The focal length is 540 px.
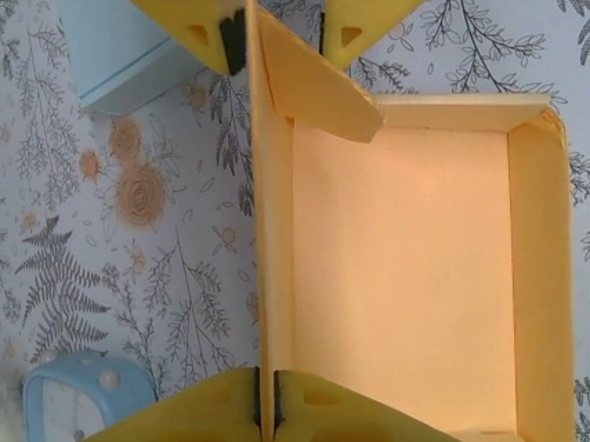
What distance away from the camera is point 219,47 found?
128 millimetres

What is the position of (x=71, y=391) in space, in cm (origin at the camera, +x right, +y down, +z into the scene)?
(-14.2, 10.9, 33.6)

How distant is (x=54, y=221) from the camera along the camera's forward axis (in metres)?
0.40

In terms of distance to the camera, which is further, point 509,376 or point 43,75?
point 43,75

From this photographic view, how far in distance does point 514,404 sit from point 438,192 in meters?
0.10

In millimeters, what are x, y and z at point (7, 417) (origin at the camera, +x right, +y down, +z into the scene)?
(-195, 133, 354)

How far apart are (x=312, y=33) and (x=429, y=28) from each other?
64 millimetres

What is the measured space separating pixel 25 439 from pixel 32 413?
0.03 m

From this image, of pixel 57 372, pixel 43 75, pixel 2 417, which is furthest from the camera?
pixel 43 75

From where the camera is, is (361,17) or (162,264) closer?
(361,17)

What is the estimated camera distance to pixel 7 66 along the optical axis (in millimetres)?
432

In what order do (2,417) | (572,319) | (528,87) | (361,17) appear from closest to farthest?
(361,17)
(572,319)
(528,87)
(2,417)

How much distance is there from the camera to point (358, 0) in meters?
0.12

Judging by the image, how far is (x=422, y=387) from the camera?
0.816ft

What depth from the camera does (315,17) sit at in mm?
296

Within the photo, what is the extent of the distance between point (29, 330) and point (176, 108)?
21.9 centimetres

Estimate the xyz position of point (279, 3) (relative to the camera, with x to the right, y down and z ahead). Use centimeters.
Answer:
(-0.9, -12.7, 30.8)

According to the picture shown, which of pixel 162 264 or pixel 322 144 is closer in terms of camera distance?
pixel 322 144

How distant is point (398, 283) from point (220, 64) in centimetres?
14.9

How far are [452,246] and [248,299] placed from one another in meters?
0.12

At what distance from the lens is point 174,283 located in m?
0.34

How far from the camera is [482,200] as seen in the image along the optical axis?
248 mm

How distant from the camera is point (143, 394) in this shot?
32.9 cm
